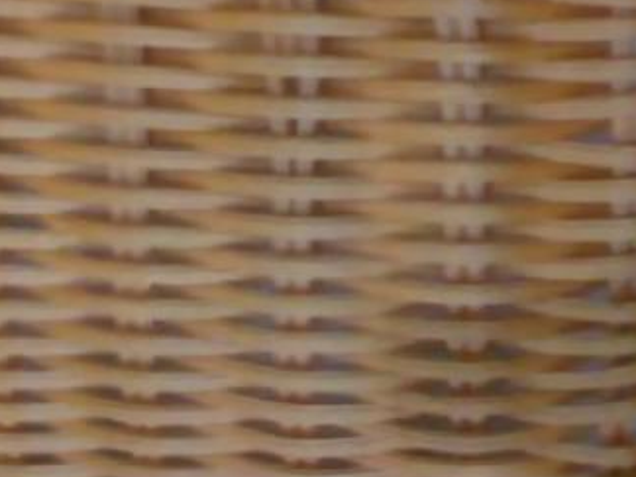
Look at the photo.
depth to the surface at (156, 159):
17.8 cm.
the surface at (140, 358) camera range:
18.6 cm.
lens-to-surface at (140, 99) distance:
17.7 cm.
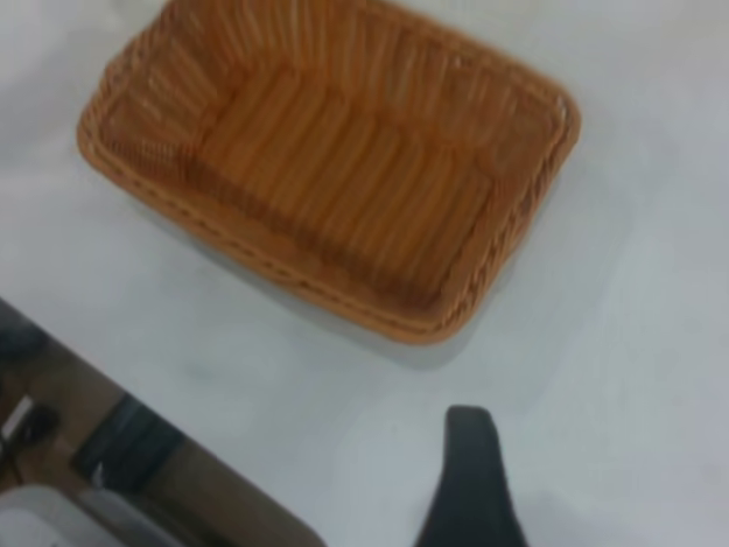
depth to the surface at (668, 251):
52.8 cm.
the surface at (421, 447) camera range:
50.1 cm.
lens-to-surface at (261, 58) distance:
57.1 cm.
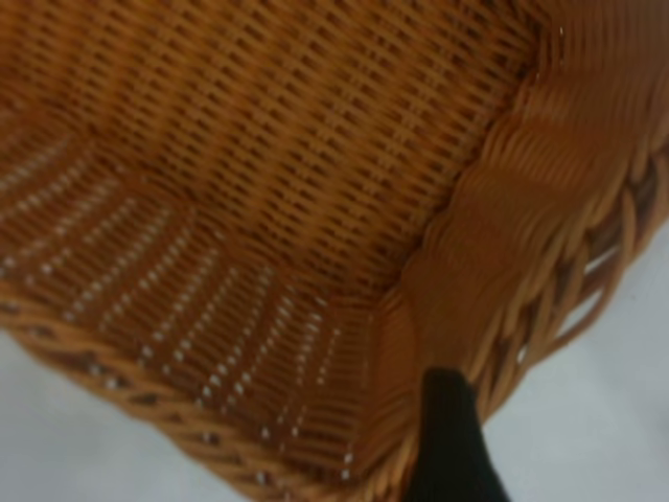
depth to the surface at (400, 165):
24.3 cm.
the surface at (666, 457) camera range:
26.5 cm.
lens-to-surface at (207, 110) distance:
25.0 cm.
